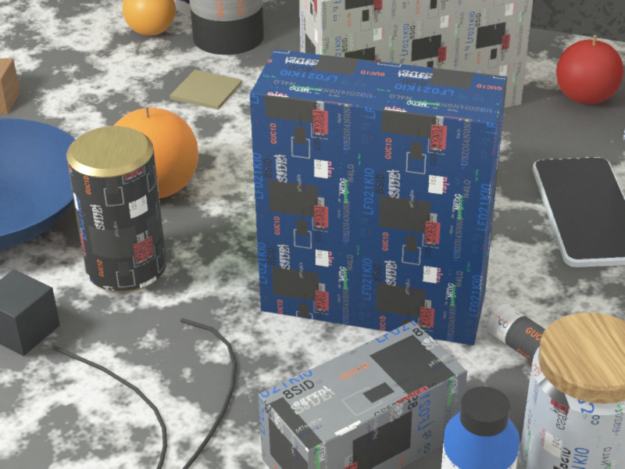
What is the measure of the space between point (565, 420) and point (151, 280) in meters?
0.37

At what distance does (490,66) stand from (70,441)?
54.0 centimetres

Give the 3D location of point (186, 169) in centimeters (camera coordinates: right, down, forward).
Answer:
(-10.9, -5.6, 104.3)

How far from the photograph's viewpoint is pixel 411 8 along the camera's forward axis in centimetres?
107.4

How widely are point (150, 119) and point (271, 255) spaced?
0.20 metres

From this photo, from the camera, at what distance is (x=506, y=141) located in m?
1.14

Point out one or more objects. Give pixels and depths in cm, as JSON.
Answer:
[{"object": "block", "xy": [26, 312], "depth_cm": 90.2}, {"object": "can", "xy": [117, 208], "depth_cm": 91.7}]

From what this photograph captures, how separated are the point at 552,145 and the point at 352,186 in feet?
1.12

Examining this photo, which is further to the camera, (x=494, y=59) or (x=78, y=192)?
(x=494, y=59)

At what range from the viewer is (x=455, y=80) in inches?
33.02

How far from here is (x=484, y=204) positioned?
83.7 centimetres

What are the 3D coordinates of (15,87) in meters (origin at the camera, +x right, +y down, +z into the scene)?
(-0.294, -0.146, 1.198)

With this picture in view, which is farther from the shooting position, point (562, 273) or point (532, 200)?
point (532, 200)

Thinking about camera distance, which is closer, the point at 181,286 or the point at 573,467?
the point at 573,467

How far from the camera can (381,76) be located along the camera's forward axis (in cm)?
84.4

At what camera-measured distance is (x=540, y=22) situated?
59.67 inches

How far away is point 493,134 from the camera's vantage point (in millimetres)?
801

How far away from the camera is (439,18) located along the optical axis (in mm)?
1091
